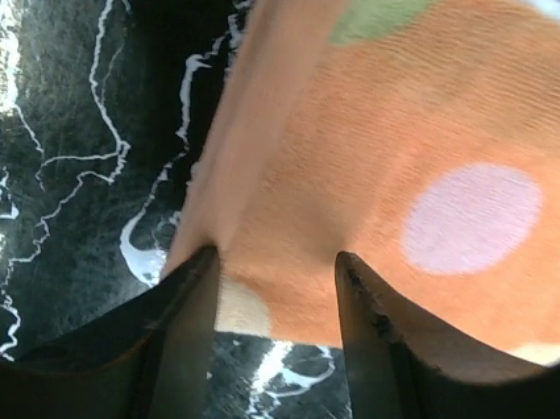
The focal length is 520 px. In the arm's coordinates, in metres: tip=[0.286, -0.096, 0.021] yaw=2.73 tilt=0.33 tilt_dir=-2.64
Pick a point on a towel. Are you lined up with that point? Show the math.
Towel: pixel (426, 116)
Spot straight below the gripper: (274, 257)
Gap right in the picture ≈ 0.040 m
Gap up in the picture ≈ 0.043 m
Picture right, in the arm's axes = (cos(yaw), sin(yaw)) = (cos(2.73), sin(2.73)) = (-0.916, 0.400)
Picture up, in the arm's axes = (-sin(yaw), cos(yaw)) = (-0.400, -0.916)
Move = gap right · picture right + gap up · picture up = 0.040 · (-0.916, 0.400) + 0.043 · (-0.400, -0.916) = (-0.054, -0.023) m
Goal = tip + move = (0.286, -0.096) + (-0.054, -0.023) = (0.232, -0.119) m
Distance to move = √((-0.054)² + (-0.023)²) = 0.059 m
Lined up (within 0.02 m)? 0.059 ≥ 0.02, so no
